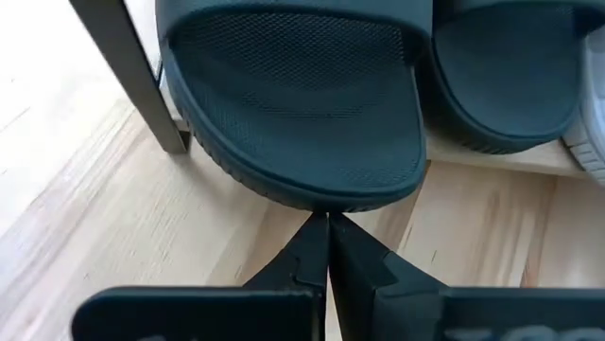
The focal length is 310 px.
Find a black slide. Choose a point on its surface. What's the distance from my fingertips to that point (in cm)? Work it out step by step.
Where the fingertips would meet: at (333, 226), depth: about 11.0 cm
Black slide: at (290, 69), depth: about 10.3 cm
Ahead = object depth - fingertip depth = 10.3 - 11.0 = -0.7 cm
Right of the fingertips: about -1.5 cm
Down from the fingertips: about -5.4 cm
Total distance = sqrt(ahead^2 + right^2 + down^2) = sqrt((-0.7)^2 + (-1.5)^2 + (-5.4)^2) = 5.6 cm
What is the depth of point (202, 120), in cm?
9.3
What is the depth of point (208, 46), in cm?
9.5
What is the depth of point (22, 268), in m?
0.136
